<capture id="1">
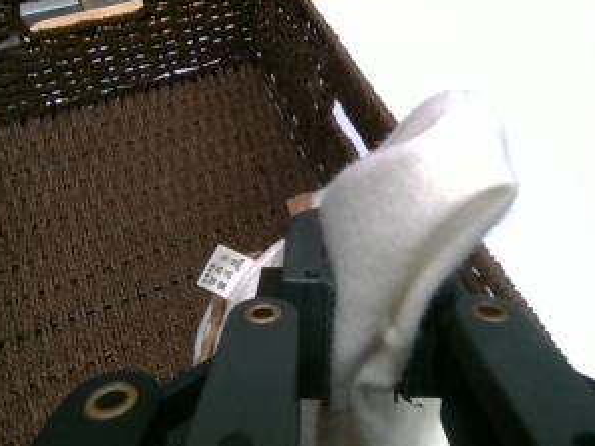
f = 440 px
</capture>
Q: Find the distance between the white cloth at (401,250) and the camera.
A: About 76 millimeters.
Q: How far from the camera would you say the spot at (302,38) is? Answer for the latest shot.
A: It's roughly 270 millimeters from the lens.
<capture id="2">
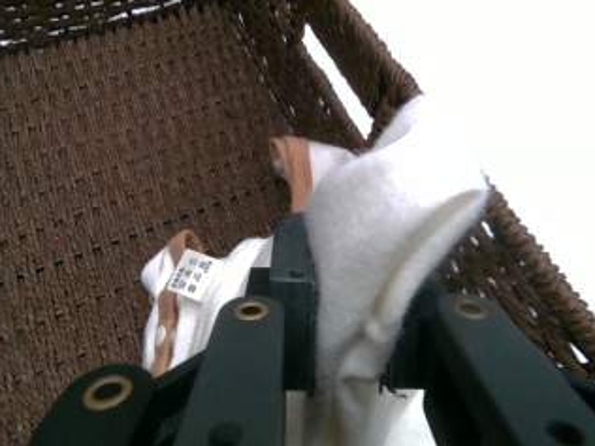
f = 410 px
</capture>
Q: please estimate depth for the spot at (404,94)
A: Estimated at 152 millimeters.
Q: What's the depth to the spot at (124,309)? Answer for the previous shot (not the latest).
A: About 273 millimeters.
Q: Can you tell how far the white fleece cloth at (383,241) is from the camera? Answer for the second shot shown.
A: Approximately 77 millimeters.
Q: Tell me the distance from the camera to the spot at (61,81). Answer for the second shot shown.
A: 285 millimeters from the camera.
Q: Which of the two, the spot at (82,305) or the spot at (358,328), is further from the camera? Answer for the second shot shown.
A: The spot at (82,305) sits farther back.
